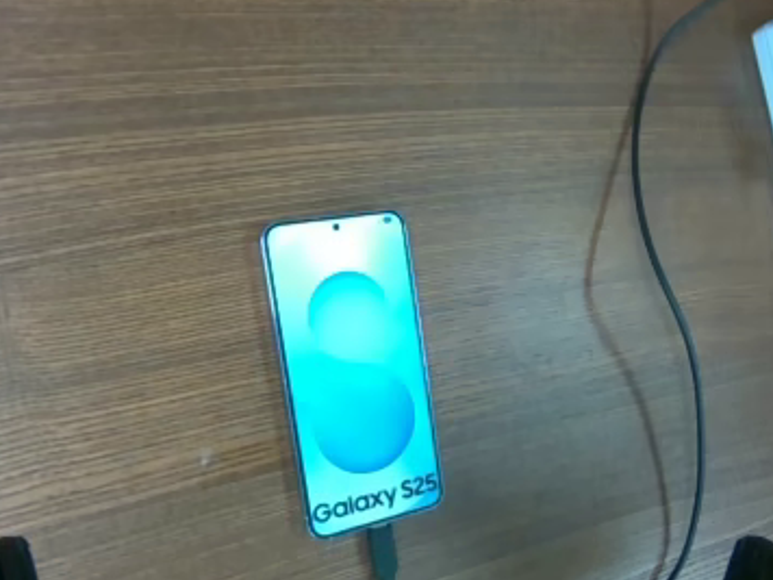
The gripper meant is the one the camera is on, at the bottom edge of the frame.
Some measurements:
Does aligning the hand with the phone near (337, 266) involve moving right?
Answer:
no
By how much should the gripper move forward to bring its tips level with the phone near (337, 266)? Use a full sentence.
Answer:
The fingertips would come level with the phone near (337, 266) after a forward move of 23.3 cm.
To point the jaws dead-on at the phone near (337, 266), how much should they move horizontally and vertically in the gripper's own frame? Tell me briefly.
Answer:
Move 2.2 cm to the left and 4.6 cm down.
